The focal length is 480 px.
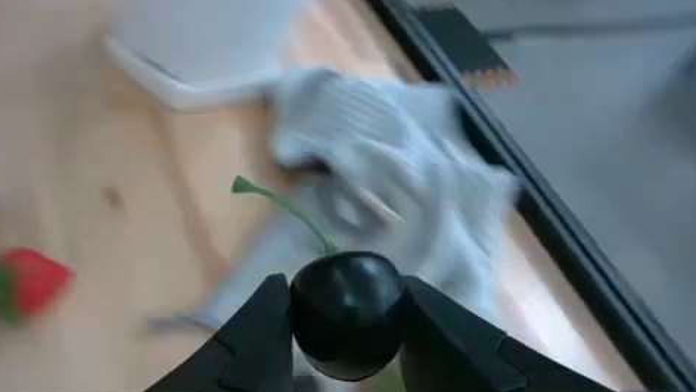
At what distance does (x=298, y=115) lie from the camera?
338mm

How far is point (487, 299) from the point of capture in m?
0.274

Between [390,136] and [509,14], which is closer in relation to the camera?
[390,136]

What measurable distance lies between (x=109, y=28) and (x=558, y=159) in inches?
74.37

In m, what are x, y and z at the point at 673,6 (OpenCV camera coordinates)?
(1.982, -1.157, 3.125)

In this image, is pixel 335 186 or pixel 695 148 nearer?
pixel 335 186

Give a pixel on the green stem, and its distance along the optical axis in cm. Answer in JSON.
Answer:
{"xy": [285, 208], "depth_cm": 30.8}

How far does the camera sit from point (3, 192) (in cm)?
25.7

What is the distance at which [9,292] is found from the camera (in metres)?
0.205

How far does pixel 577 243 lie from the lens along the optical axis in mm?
355

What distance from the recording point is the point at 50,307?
0.231 m

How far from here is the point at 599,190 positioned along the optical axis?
6.334 ft

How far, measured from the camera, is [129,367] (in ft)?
0.745

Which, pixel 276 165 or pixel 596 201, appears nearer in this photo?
pixel 276 165

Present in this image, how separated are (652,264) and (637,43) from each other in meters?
1.495

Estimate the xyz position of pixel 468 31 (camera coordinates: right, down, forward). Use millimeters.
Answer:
(518, -716, 2164)

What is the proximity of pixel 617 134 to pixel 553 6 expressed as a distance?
35.45 inches

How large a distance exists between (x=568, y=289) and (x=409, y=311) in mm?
298

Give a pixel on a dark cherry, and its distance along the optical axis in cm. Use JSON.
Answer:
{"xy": [345, 313], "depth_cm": 8.8}
